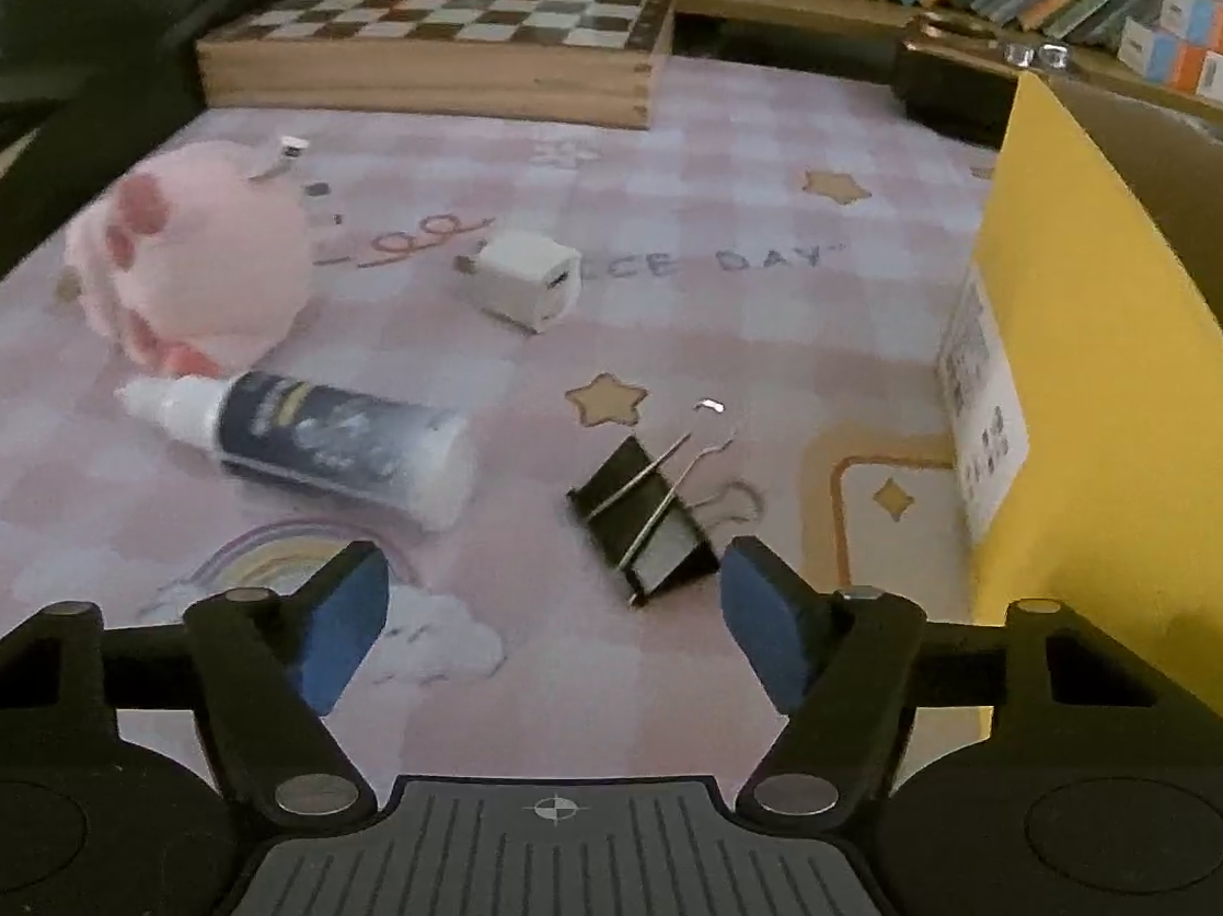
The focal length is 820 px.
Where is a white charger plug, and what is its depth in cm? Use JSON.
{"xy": [527, 277], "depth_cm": 28.6}
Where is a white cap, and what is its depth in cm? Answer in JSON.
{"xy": [177, 406], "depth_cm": 23.2}
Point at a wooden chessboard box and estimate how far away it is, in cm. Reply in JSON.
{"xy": [437, 53], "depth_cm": 43.2}
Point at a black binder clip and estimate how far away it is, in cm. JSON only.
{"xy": [650, 518], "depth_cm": 21.0}
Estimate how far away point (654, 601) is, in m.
0.21
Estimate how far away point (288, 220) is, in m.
0.26
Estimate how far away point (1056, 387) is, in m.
0.17
